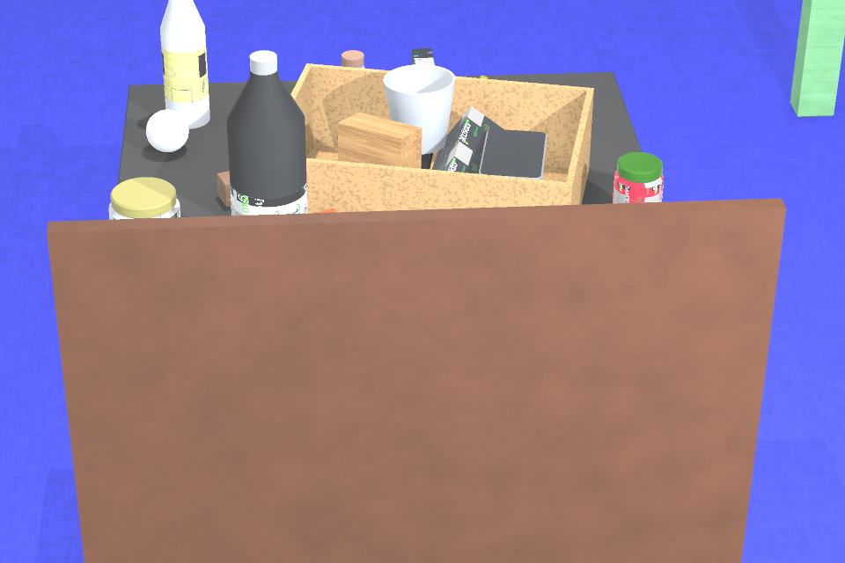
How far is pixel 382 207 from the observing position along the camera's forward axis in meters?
2.321

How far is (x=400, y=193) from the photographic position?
7.567 ft

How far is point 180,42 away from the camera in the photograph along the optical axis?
8.388 feet

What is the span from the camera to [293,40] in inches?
180.73

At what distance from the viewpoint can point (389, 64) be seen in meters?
4.486

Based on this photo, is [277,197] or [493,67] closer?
[277,197]

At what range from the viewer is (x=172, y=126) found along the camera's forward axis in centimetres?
253.5

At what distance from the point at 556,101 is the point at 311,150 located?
33.9 centimetres

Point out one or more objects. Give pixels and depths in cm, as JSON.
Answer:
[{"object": "ball", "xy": [167, 130], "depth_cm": 253.4}, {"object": "phone", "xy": [514, 154], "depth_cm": 237.3}]

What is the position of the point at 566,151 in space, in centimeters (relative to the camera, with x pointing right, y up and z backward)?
(18.9, 17.1, -252.3)

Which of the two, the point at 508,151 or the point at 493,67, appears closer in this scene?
the point at 508,151

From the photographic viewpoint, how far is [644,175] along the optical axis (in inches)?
91.61

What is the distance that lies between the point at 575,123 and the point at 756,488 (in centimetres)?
93.0

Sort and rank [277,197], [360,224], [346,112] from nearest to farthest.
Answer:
[360,224] < [277,197] < [346,112]

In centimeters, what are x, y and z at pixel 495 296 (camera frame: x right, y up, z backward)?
(7.2, -1.4, -191.4)

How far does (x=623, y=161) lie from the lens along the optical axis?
234.9cm

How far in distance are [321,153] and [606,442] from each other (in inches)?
28.32

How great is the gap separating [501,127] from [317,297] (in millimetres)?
658
